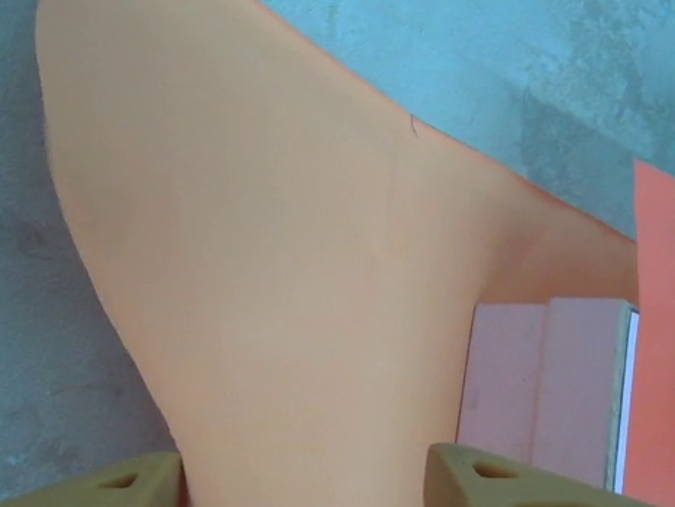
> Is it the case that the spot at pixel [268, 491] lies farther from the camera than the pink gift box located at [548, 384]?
nope
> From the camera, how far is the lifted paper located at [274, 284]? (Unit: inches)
7.7 inches
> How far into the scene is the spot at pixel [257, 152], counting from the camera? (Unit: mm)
194 millimeters
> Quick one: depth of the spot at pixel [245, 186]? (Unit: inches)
7.5 inches
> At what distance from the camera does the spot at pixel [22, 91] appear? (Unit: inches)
6.0 inches
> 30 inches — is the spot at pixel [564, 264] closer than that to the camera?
yep
